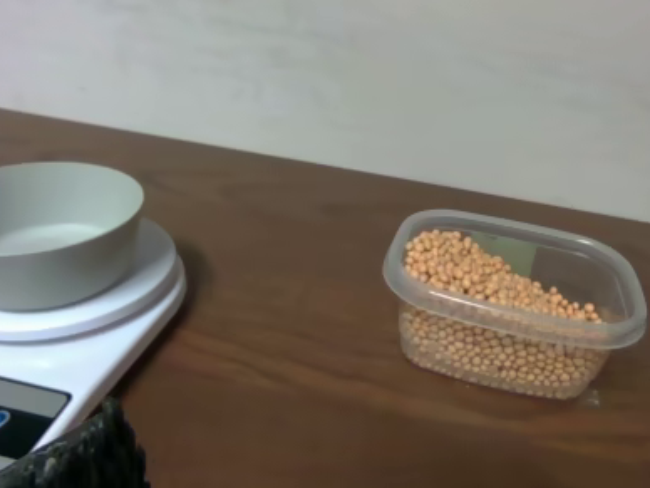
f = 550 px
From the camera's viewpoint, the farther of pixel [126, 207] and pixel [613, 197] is pixel [613, 197].
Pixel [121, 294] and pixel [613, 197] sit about 20in from each other.
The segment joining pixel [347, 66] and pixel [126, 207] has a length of 12in.
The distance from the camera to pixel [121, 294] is 14in.
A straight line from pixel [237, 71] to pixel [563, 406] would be 19in long.
